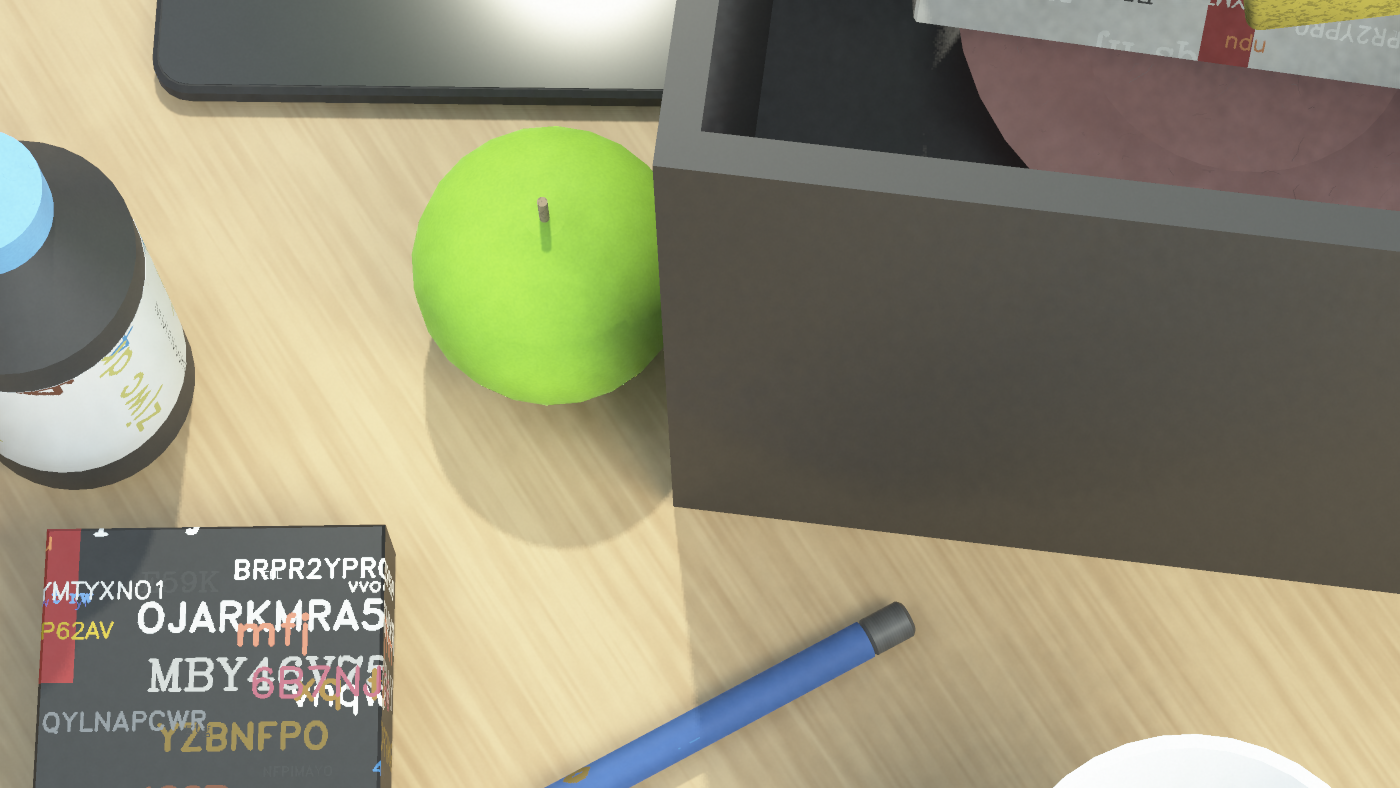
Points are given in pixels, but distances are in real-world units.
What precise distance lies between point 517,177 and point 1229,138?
0.19 m

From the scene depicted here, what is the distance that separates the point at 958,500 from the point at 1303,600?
3.77 inches

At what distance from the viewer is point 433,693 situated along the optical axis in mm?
822

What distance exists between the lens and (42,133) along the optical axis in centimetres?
87.3

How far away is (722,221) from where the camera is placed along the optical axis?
2.133ft

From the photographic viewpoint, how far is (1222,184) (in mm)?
852

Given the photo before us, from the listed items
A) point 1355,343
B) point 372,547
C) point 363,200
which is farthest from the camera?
point 363,200

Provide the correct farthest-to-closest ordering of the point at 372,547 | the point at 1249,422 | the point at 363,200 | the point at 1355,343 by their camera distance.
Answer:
the point at 363,200 > the point at 372,547 > the point at 1249,422 > the point at 1355,343

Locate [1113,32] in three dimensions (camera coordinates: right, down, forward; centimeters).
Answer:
(10.1, -8.8, 81.2)

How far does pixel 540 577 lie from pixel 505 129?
0.402ft

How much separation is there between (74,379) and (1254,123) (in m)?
0.31

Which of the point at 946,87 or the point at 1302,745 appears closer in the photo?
the point at 1302,745

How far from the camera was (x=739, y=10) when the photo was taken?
71.7 centimetres

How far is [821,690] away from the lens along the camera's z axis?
82.2 centimetres

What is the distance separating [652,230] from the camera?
0.80 metres

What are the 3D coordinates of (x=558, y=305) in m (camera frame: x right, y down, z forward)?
(-0.034, -0.021, 0.793)

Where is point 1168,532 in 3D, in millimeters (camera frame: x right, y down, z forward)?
(113, 34, 803)

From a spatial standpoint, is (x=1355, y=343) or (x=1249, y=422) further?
(x=1249, y=422)

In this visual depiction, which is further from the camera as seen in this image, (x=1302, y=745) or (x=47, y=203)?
(x=1302, y=745)

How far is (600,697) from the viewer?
822mm

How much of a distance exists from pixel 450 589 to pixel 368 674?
0.04m

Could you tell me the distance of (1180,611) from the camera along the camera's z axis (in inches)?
32.57

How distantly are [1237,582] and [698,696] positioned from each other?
138 millimetres
